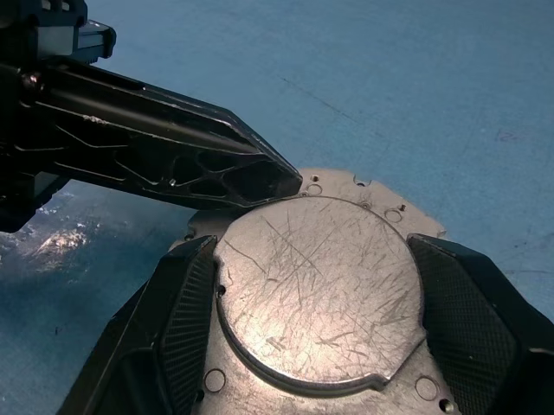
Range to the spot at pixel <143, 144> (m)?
I'd estimate 0.087 metres.
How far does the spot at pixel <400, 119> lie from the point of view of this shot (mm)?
That's 188 millimetres.
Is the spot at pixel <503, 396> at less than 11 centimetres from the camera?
yep
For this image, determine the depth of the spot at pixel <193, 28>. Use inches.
Approximately 9.3 inches.
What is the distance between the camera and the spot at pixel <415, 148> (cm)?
The camera is 17.7 centimetres from the spot at pixel <415, 148>.
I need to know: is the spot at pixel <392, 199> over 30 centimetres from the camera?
nope
